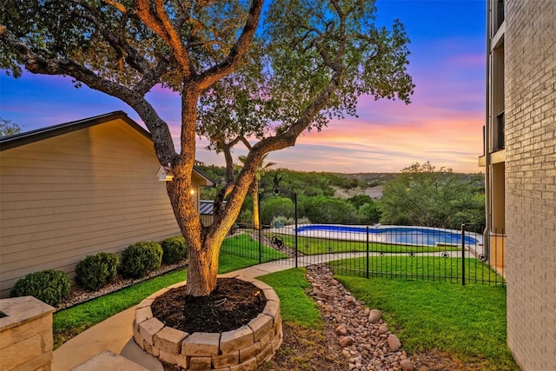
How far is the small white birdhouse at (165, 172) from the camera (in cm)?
438.7
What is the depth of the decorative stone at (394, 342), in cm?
447.3
